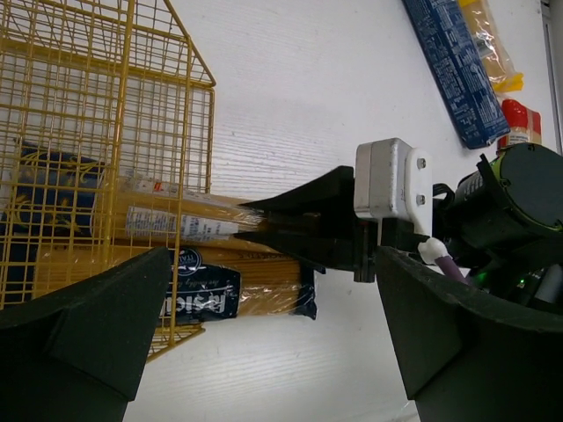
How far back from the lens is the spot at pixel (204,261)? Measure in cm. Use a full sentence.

The camera sees the spot at pixel (204,261) at a depth of 31.4 centimetres.

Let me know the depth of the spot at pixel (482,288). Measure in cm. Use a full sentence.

The camera sees the spot at pixel (482,288) at a depth of 25.6 centimetres.

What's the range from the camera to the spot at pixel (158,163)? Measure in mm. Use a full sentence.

From the viewpoint of this photo, the spot at pixel (158,163) is 343 millimetres away.

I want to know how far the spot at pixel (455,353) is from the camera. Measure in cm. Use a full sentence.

The spot at pixel (455,353) has a depth from the camera of 8.2 centimetres.

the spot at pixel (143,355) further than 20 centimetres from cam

Nope

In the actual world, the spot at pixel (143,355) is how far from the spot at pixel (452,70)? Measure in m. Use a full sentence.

In the real scene, the spot at pixel (143,355) and the spot at pixel (452,70) are separated by 0.545 metres, point to point.

